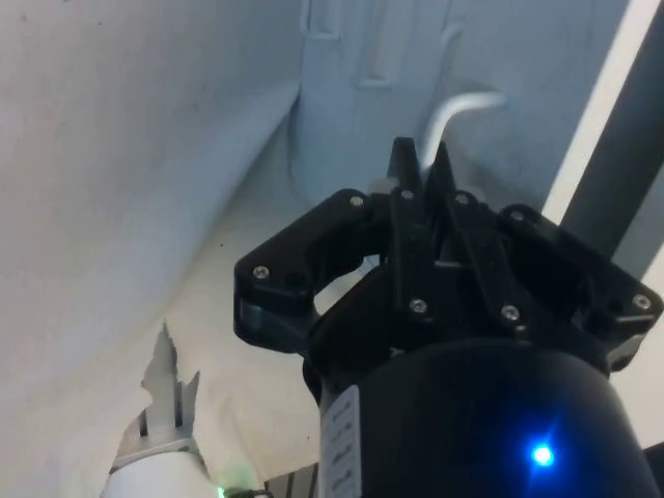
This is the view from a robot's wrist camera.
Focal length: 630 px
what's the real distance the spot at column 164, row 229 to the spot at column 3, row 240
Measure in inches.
~4.9 inches.

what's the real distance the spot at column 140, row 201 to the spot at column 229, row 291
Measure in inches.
~5.8 inches.

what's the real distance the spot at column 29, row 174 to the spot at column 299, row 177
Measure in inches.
~8.4 inches.

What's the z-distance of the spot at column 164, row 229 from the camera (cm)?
~55.2 centimeters.

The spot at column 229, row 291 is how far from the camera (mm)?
~637 millimeters.

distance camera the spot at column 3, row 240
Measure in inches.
~19.8 inches.

